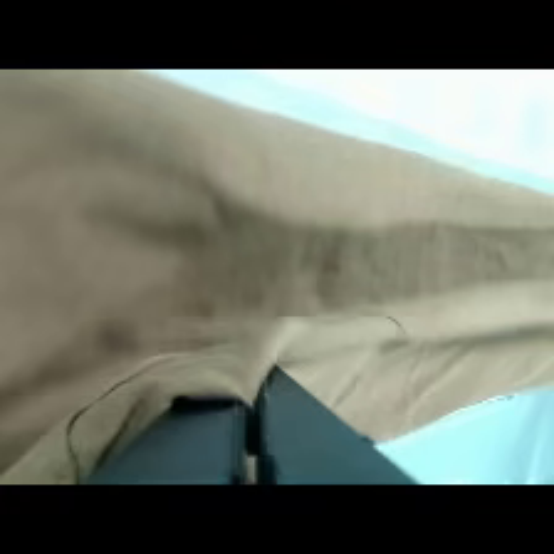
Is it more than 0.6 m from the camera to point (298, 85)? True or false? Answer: false
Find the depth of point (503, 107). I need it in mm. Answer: 397 mm
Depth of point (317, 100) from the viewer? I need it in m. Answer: 0.286 m
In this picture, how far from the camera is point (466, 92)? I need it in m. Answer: 0.365 m
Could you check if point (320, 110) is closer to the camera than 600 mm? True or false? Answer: true
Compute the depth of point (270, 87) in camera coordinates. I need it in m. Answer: 0.265 m
